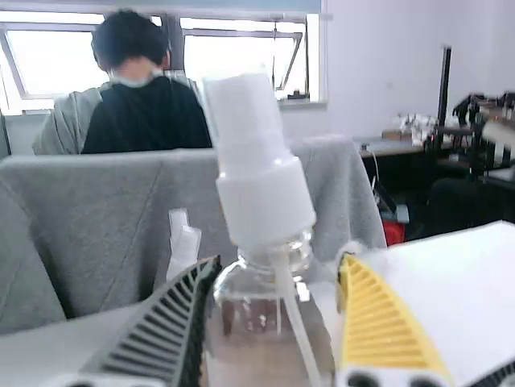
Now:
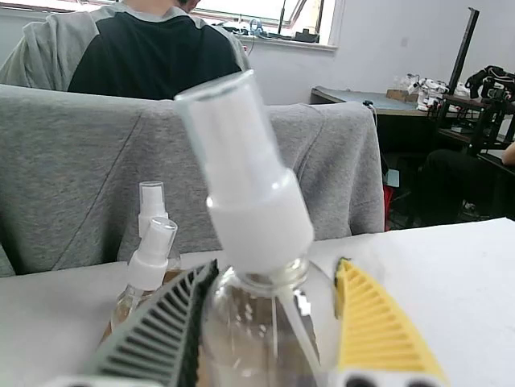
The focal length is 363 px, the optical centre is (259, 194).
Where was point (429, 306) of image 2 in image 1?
[432, 297]
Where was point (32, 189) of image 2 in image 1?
[81, 238]
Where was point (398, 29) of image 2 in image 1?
[381, 78]
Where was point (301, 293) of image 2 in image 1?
moved
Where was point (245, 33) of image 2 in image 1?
hidden
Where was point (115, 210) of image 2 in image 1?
[148, 248]
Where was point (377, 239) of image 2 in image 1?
[381, 251]
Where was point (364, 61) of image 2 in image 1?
[356, 110]
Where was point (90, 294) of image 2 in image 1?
hidden
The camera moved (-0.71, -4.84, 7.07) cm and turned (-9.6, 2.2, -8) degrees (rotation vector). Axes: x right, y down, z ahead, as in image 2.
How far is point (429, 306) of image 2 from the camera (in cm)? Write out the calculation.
Match in image 1: (432, 297)
Lens distortion: small
With the camera's turn undone = (432, 297) rotated by (9.6, -2.2, 8) degrees = (398, 253)
Parallax in y = 253 - 306 = -53 px
Pixels from centre = 253 - 194 = 59 px
Depth = (focal length · move down - pixels from centre · move ahead) / parallax = (363 · (-4.84) - 59 · 7.07) / (-53) = (-1756.92 - 417.13) / (-53) = -2174.05 / (-53) = 41.0 cm
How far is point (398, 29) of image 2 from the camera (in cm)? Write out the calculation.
Match in image 1: (381, 78)
Lens distortion: small
With the camera's turn undone = (381, 78) rotated by (9.6, -2.2, 8) degrees = (393, 28)
Parallax in x = 393 - 398 = -5 px, too small to triangulate
Estimated depth ≈ 264.4 cm
